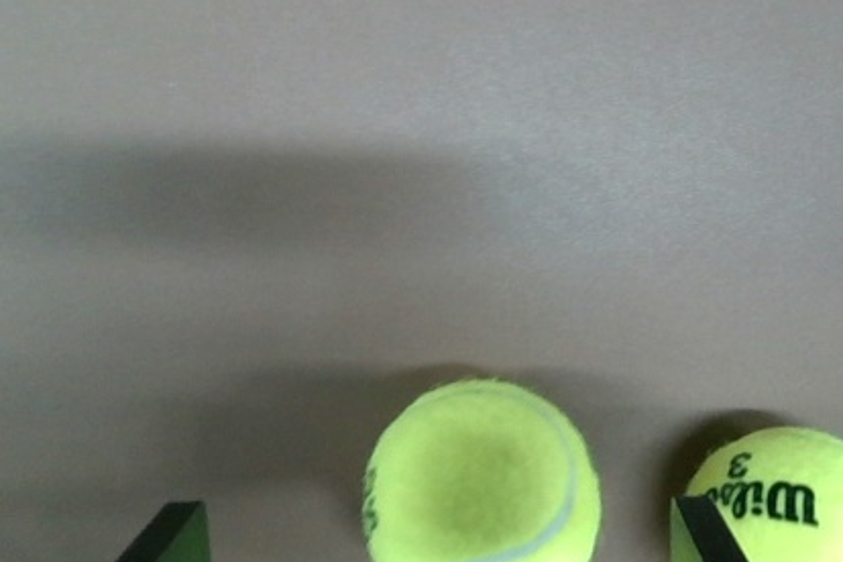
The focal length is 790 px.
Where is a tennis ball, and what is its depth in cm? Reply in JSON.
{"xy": [481, 508], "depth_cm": 19.9}
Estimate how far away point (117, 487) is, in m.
0.249
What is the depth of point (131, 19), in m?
0.241
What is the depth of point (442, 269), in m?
0.254
